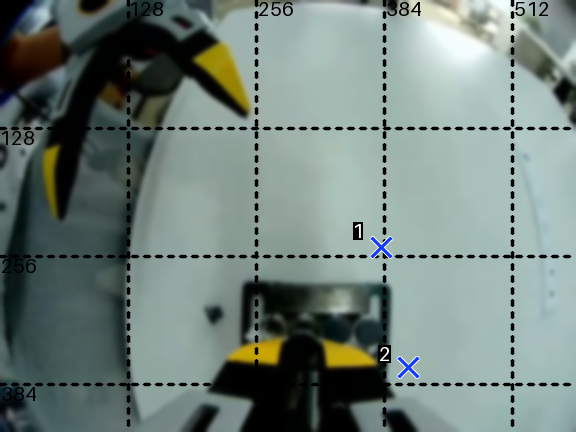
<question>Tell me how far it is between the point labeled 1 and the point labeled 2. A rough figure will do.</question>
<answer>5 inches</answer>
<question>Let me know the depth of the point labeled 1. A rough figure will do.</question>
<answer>8 inches</answer>
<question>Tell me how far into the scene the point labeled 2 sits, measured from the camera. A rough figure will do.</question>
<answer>7 inches</answer>
